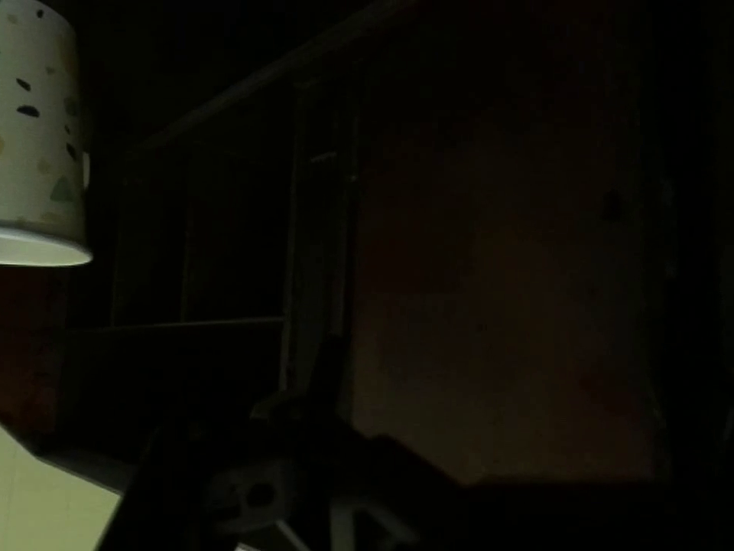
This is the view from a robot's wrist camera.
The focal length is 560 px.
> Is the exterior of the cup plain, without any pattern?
No, it has a speckled pattern.
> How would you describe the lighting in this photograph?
The photograph is severely underexposed, with most of the scene lost in darkness.
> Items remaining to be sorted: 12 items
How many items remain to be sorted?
There are 12 items remaining to be sorted.
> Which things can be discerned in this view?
A patterned cup, part of a dark gripper, a dark structure with dividers, a dim reddish-brown panel and a pale surface at the lower left can be discerned.
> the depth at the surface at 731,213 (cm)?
15.6
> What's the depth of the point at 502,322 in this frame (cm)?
20.3
